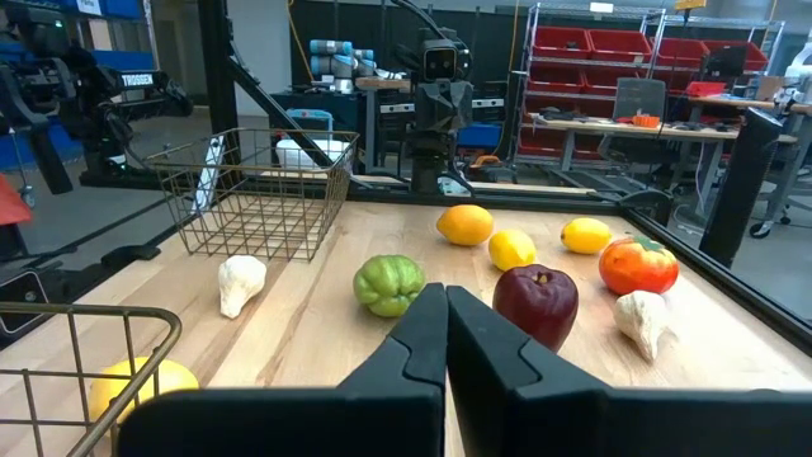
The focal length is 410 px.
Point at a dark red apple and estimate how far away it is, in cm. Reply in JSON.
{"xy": [537, 291], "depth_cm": 33.1}
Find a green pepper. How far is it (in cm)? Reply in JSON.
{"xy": [390, 279], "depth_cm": 38.7}
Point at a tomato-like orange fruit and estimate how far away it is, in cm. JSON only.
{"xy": [638, 265], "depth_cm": 45.1}
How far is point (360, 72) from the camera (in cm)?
260.9
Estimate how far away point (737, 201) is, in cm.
178.0
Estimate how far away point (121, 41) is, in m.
3.82
